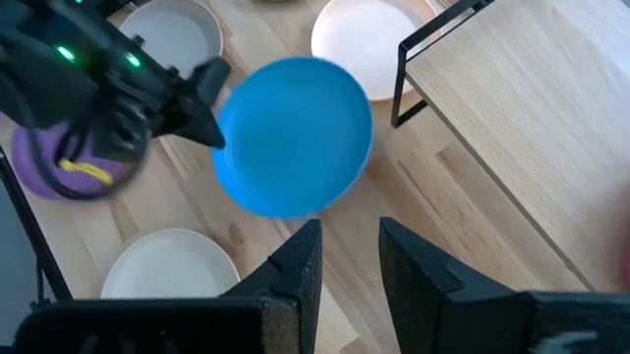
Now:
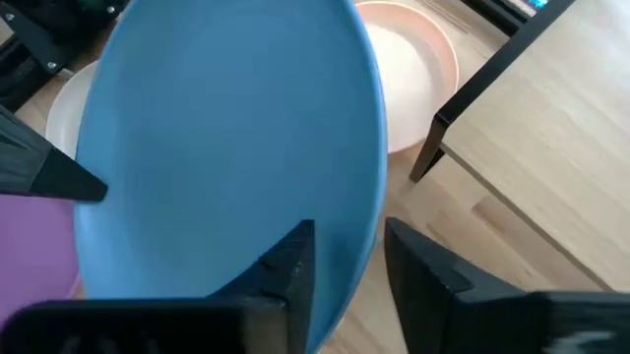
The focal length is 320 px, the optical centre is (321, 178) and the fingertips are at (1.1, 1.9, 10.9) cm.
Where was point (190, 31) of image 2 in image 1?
out of view
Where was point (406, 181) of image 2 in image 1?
[388, 127]
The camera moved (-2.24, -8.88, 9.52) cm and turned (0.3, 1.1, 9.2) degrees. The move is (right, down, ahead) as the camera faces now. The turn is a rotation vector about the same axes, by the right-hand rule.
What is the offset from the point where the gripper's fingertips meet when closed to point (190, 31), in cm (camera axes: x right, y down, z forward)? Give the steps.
Match in image 1: out of view, so can't triangulate
Depth: about 17.4 cm
Right of the camera = (x - centre x) * depth / focal length = (190 - 321) * 17.4 / 320 = -7.1 cm
Down from the camera = (y - centre y) * depth / focal length = (31 - 178) * 17.4 / 320 = -8.0 cm
Offset = (right, down, depth) - fingertips = (-7.1, -8.0, 17.4) - (1.1, 1.9, 10.9) = (-8.2, -9.9, 6.5) cm
Between the fingers? no
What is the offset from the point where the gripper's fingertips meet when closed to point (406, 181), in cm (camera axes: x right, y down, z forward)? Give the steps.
Match in image 1: (388, 127)
Lens distortion: small
Without the rotation = (388, 127) rotated by (-0.3, -1.1, -9.2) degrees = (373, 119)
Shift in y = 119 - 181 = -62 px
Pixels from centre = 119 - 178 = -59 px
Depth = (focal length * move down - pixels from centre * move ahead) / shift = (320 * (-8.88) - (-59) * 9.52) / (-62) = (-2841.6 - (-561.68)) / (-62) = -2279.92 / (-62) = 36.8 cm
Right of the camera = (x - centre x) * depth / focal length = (406 - 321) * 36.8 / 320 = 9.8 cm
Down from the camera = (y - centre y) * depth / focal length = (181 - 178) * 36.8 / 320 = 0.3 cm
Offset = (right, down, depth) - fingertips = (9.8, 0.3, 36.8) - (1.1, 1.9, 10.9) = (8.7, -1.6, 25.9) cm
Between the fingers? no
